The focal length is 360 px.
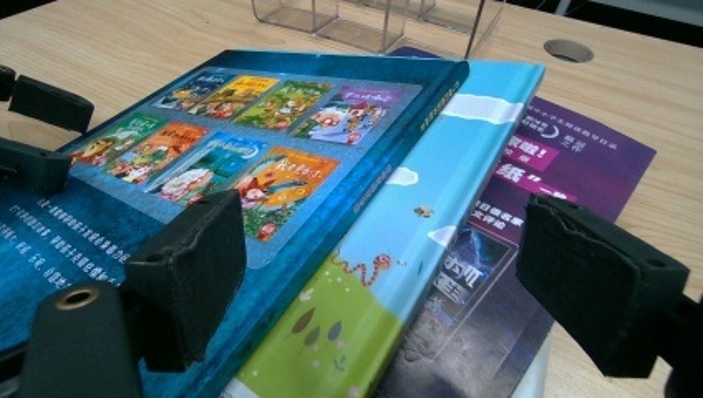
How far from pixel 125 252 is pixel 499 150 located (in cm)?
16.5

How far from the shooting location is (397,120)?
180 millimetres

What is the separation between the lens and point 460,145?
0.541ft

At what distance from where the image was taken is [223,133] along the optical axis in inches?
7.99

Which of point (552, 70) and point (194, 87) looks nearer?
point (194, 87)

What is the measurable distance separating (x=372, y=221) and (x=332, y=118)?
74mm

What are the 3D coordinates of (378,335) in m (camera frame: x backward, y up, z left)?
(-0.108, -0.041, -0.008)

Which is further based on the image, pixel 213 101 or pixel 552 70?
pixel 552 70

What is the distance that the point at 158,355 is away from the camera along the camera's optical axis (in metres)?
0.07

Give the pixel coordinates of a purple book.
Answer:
(564,156)

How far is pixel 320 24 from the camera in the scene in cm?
38.6

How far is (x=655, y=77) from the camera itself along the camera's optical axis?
1.141 feet

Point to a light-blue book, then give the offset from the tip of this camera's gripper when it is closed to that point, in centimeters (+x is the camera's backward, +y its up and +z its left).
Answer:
(398, 274), offset (-0.9, -1.9, -0.7)

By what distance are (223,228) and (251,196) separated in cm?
8.0

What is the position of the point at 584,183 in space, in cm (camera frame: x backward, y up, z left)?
(-19.1, 0.8, -12.4)

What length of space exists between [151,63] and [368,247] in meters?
0.33

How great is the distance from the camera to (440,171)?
15.5cm

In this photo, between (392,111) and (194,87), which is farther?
(194,87)

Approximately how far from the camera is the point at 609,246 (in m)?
0.07
